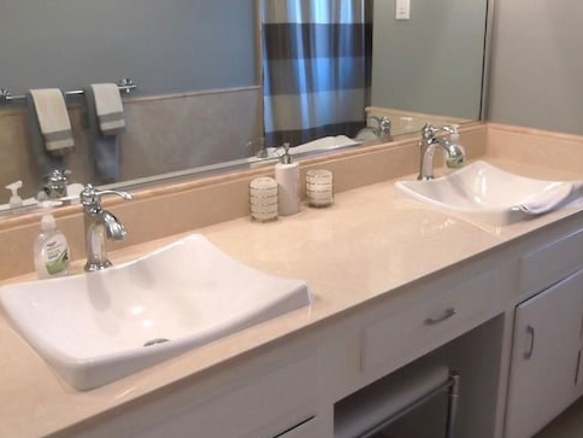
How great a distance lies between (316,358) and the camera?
1.20 meters

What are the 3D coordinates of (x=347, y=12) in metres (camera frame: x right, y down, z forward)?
(0.18, -0.67, 2.09)

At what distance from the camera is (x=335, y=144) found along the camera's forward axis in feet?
6.57

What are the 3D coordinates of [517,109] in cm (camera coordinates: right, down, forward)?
(80, -39, 228)

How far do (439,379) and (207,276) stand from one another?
628mm

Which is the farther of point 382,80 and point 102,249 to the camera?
point 382,80

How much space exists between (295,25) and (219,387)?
1.27 m

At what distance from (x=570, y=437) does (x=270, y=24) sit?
161cm

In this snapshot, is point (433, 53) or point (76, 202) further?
point (433, 53)

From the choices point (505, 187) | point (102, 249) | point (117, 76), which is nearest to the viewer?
point (102, 249)

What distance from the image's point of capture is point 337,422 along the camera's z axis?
1.42 meters

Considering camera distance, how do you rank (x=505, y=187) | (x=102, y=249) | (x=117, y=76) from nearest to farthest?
(x=102, y=249) < (x=117, y=76) < (x=505, y=187)

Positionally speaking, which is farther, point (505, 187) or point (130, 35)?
point (505, 187)

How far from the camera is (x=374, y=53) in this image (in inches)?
86.0

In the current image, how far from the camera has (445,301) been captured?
144 centimetres

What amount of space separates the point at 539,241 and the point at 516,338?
262 mm

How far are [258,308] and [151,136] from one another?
751 millimetres

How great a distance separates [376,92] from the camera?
2.19 meters

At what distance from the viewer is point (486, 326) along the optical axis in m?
1.70

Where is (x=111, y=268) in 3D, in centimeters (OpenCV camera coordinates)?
(-37, 10, 135)

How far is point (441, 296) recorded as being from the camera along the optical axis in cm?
143

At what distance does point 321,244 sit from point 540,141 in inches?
43.5

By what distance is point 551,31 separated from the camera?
2.12 m
